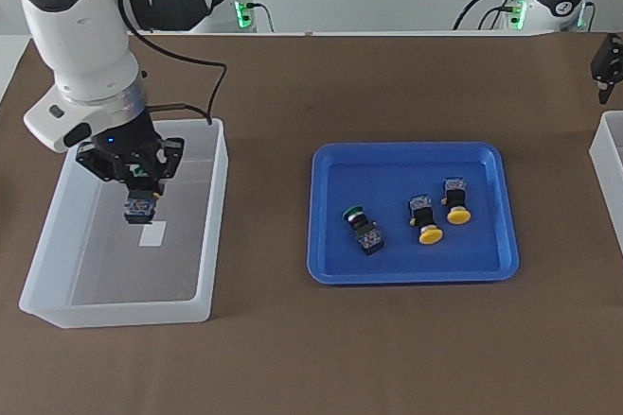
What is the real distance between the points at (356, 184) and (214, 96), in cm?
35.3
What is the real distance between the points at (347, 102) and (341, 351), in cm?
48.0
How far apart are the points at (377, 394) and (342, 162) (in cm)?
40.0
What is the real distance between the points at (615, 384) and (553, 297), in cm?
14.7
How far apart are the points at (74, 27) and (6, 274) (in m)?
0.55
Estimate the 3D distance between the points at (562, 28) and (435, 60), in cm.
36.7
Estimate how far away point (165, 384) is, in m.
0.82
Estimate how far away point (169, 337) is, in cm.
86.0
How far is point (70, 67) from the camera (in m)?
0.60
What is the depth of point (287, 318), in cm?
88.1
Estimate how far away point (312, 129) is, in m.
1.09
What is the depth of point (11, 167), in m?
1.02
